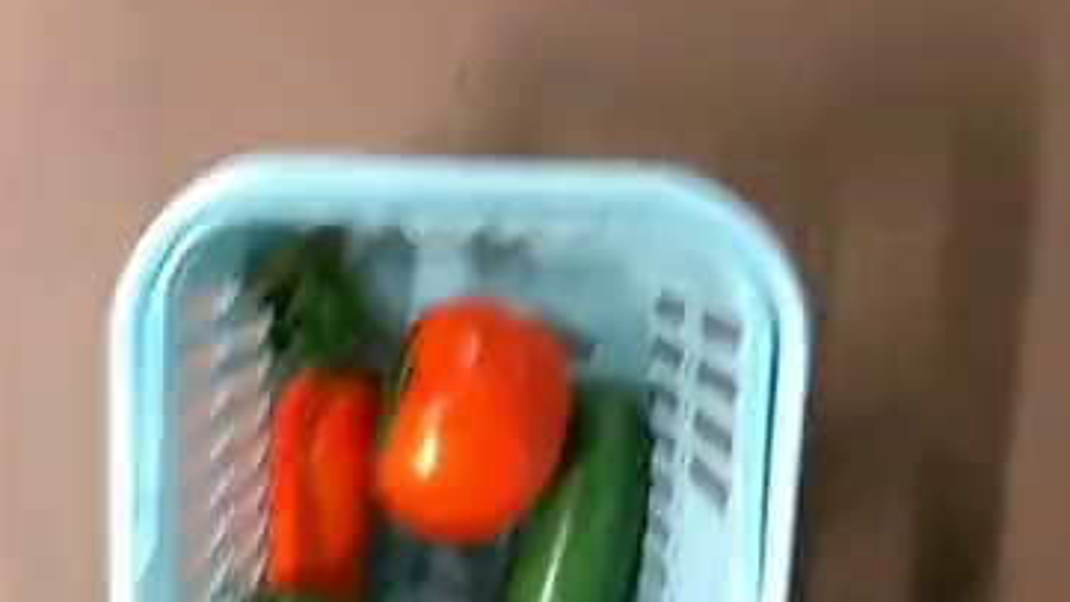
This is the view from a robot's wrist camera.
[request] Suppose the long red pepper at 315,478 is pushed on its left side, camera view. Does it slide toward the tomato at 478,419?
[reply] yes
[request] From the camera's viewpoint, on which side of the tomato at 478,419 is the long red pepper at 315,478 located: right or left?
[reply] left
